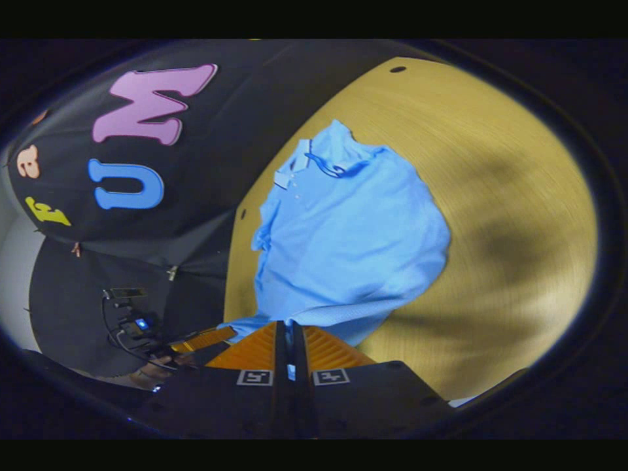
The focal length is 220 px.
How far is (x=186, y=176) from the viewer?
0.61 m

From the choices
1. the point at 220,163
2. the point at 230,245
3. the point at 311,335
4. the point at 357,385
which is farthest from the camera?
the point at 230,245

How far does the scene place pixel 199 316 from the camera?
40.68 inches

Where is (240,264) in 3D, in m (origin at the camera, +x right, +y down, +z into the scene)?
(-0.276, 0.125, 0.743)

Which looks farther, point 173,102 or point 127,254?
point 127,254

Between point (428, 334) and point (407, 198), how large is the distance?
0.17 meters

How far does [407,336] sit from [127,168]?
831 mm

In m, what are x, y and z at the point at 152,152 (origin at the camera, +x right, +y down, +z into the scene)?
(-0.485, -0.303, 0.451)

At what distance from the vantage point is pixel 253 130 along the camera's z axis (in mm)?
562

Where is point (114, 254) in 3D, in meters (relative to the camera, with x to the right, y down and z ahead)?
(-0.953, 0.097, 0.662)

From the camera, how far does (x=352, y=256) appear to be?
268mm

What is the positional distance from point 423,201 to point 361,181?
0.12m

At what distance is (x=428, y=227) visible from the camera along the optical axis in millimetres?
194

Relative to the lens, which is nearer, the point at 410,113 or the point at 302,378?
the point at 302,378

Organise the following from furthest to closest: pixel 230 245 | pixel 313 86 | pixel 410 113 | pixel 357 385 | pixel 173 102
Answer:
pixel 230 245 → pixel 313 86 → pixel 173 102 → pixel 410 113 → pixel 357 385

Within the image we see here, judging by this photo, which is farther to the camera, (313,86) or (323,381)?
(313,86)

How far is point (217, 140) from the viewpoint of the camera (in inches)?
21.30

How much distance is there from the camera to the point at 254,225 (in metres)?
0.70

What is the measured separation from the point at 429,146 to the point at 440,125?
42 mm

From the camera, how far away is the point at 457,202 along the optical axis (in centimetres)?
17.5

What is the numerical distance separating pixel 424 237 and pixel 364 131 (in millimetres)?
246

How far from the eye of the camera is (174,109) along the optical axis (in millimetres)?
369

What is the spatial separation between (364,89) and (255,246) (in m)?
0.50
